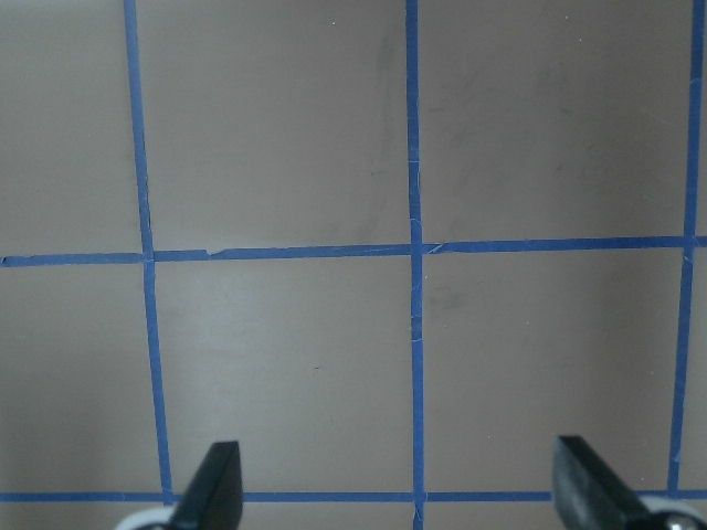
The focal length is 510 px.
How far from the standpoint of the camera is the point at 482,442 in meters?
0.48

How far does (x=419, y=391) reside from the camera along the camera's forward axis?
0.47 meters

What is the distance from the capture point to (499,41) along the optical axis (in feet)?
1.41

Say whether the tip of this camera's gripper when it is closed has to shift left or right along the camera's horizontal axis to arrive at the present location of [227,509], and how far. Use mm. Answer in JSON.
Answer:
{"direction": "left", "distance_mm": 44}

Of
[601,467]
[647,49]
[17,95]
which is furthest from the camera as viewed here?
[17,95]

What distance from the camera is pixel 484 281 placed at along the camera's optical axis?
0.46 metres

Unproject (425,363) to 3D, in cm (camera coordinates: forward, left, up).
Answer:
(47.1, -6.4, -9.1)

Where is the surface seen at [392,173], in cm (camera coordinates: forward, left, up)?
(44.8, -3.2, 8.0)

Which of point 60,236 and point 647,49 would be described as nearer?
point 647,49

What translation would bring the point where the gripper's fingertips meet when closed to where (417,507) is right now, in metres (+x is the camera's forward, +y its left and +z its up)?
(0.331, -0.047, -0.174)

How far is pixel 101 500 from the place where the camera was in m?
0.51

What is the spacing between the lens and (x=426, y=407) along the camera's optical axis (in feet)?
1.56

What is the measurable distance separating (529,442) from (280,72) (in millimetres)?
402

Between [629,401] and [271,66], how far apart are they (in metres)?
0.44

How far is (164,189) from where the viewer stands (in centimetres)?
46.1

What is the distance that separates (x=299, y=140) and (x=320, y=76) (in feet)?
0.19

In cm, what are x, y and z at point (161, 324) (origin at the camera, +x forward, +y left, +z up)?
(47.9, 18.1, -5.5)

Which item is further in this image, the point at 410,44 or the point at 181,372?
the point at 181,372

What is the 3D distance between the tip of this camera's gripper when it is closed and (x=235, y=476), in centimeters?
4.9

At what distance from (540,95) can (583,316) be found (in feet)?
0.64

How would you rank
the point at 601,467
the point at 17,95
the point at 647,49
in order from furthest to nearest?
1. the point at 17,95
2. the point at 647,49
3. the point at 601,467

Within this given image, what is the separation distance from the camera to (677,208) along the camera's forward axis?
0.44 m

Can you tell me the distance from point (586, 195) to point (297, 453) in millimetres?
352

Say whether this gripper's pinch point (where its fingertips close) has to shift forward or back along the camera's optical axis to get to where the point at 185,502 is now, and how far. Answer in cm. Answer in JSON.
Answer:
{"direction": "back", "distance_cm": 4.7}

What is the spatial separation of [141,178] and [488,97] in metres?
0.31

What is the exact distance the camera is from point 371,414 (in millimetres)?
480

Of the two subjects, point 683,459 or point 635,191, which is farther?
point 683,459
